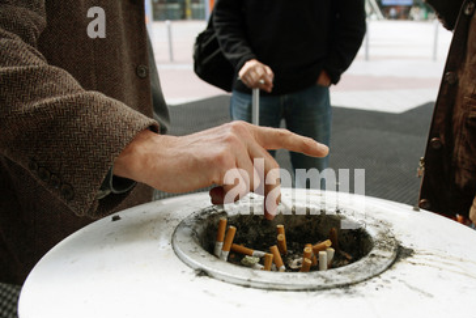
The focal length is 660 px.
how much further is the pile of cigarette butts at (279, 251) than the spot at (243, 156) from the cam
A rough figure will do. 11 centimetres
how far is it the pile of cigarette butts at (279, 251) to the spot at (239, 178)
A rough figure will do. 14 centimetres
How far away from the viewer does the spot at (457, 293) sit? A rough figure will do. 53 centimetres
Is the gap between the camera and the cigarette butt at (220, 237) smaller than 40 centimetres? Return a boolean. False
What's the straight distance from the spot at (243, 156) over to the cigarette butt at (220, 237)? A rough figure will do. 11 centimetres
